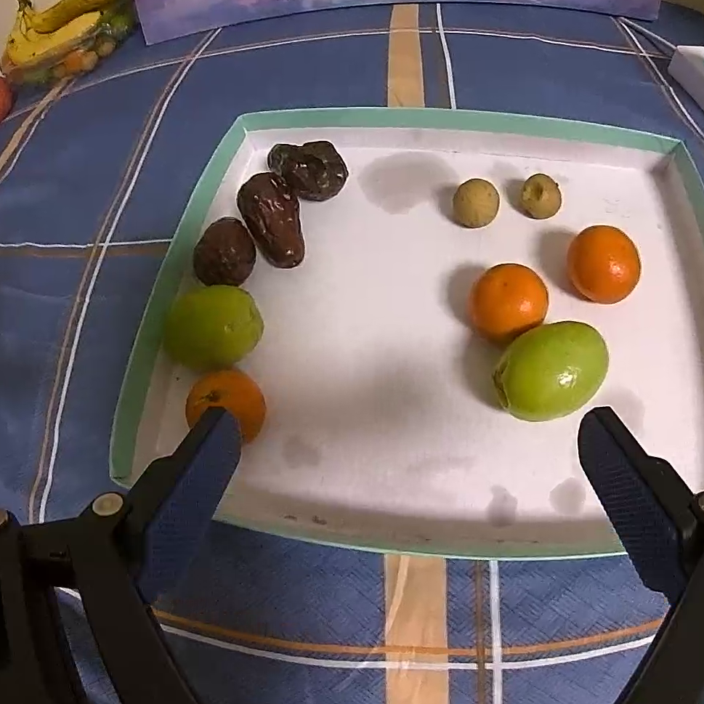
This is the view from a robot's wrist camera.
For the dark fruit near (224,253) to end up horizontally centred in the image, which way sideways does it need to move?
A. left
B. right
B. right
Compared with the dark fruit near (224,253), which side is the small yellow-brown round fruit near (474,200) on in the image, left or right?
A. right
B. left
A. right
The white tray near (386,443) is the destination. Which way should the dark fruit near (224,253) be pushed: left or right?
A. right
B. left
A. right
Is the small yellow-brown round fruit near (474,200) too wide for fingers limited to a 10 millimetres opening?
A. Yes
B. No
A. Yes
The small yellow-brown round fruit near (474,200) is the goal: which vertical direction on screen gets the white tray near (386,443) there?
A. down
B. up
B. up
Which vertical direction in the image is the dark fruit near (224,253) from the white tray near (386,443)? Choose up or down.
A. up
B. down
A. up
